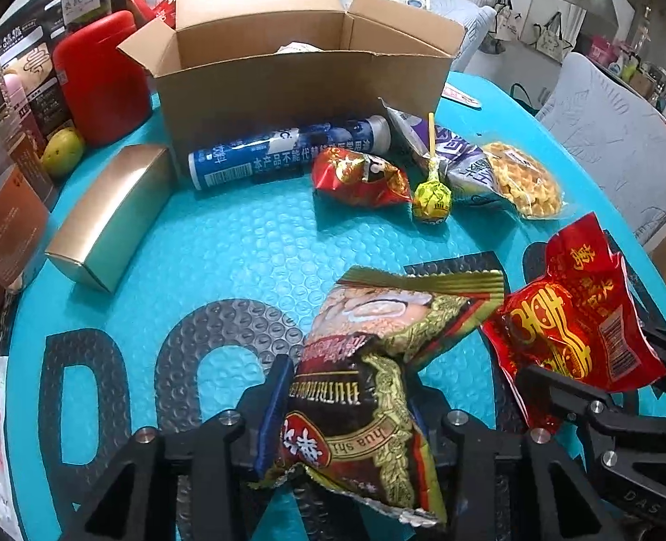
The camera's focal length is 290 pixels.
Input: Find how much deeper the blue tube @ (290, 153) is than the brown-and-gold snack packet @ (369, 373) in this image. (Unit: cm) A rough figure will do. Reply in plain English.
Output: Relative to the camera, the blue tube @ (290, 153) is deeper than the brown-and-gold snack packet @ (369, 373) by 11 cm.
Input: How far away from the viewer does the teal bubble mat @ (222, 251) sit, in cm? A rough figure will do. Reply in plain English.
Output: The image puts the teal bubble mat @ (222, 251) at a depth of 16 cm.
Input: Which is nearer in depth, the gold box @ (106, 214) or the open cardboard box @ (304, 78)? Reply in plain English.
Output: Of the gold box @ (106, 214) and the open cardboard box @ (304, 78), nearest the camera position is the gold box.
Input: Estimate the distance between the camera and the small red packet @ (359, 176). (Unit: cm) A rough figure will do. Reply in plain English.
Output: In this image, the depth of the small red packet @ (359, 176) is roughly 16 cm.
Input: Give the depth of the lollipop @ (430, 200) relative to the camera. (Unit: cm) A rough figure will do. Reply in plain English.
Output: In camera coordinates, the lollipop @ (430, 200) has a depth of 16 cm.
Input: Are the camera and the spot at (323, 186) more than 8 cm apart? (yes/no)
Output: Yes.
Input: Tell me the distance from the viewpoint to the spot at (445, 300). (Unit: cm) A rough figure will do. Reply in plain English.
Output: The spot at (445, 300) lies at roughly 9 cm from the camera.
